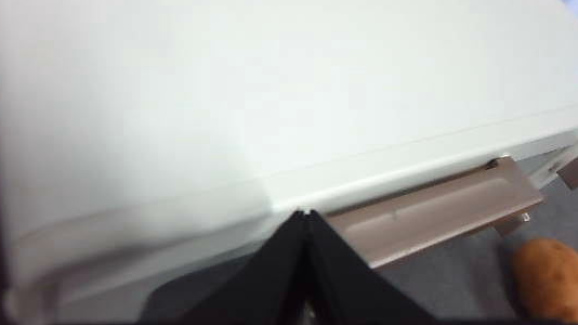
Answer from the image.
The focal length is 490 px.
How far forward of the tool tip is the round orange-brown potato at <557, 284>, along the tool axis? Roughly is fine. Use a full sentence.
Depth-wise, along the approach, the round orange-brown potato at <557, 284> lies in front of the fingers by 23 cm.
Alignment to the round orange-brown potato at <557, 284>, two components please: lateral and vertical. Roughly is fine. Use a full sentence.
Lining up the fingers on the round orange-brown potato at <557, 284> means moving them 21 cm to the right and 19 cm down.
